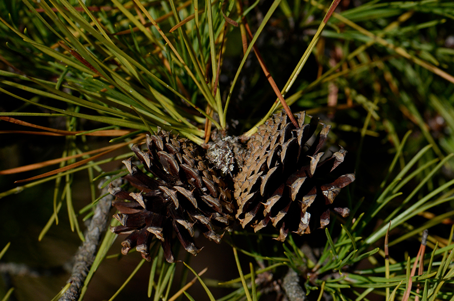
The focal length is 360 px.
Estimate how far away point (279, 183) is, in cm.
13.5
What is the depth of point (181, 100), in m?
0.168
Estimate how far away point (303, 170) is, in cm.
13.5
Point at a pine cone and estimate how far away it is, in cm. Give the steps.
Pixel: (170, 197)
Opposite edges: (149, 259), (189, 142)
Span in pixels = √((189 - 149)² + (259 - 142)²) = 124 px
Physical span ≈ 4.7 cm
Distance = focal length × physical span / span in pixels = 360 × 4.7 / 124 = 13.6 cm
